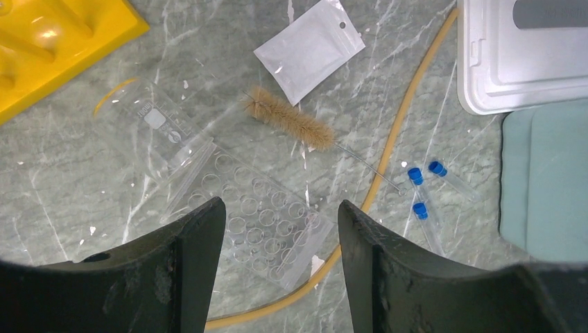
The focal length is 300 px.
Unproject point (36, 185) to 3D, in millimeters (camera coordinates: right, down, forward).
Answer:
(-201, 13, 232)

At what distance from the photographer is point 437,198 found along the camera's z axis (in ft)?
1.166

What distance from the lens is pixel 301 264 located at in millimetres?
313

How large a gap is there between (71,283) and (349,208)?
0.100 metres

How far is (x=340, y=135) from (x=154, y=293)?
10.02 inches

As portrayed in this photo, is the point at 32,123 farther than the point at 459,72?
No

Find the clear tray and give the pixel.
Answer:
[236, 186]

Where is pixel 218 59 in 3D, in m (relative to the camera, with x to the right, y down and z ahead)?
(-0.065, -0.095, 0.259)

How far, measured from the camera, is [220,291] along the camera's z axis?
29.1 centimetres

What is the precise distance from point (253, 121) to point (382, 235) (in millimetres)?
201

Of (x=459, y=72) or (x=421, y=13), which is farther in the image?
(x=459, y=72)

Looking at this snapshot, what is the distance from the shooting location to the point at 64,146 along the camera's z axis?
0.233 meters

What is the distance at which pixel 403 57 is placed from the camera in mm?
314

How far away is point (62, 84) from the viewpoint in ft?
0.741

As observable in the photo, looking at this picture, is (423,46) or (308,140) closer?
(308,140)

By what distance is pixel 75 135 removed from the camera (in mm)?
234

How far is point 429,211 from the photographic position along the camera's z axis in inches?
13.80

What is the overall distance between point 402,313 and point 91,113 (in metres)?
0.262
